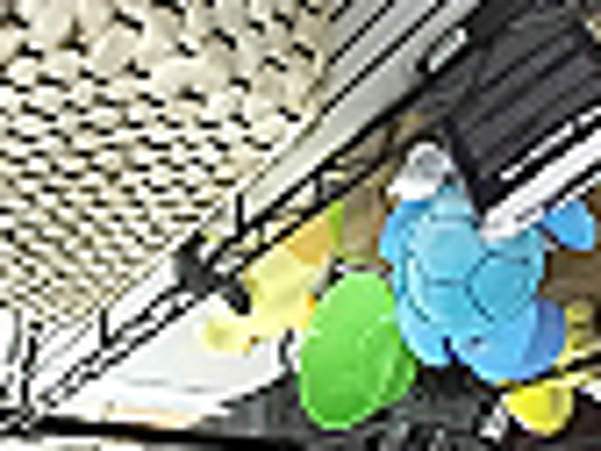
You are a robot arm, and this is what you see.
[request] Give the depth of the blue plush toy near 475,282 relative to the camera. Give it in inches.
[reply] Roughly 23.1 in.
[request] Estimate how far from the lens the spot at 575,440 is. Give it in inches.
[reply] Roughly 38.5 in.
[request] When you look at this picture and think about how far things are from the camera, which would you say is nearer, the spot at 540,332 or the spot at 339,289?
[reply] The spot at 540,332.
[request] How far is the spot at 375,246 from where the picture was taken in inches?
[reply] Roughly 29.6 in.
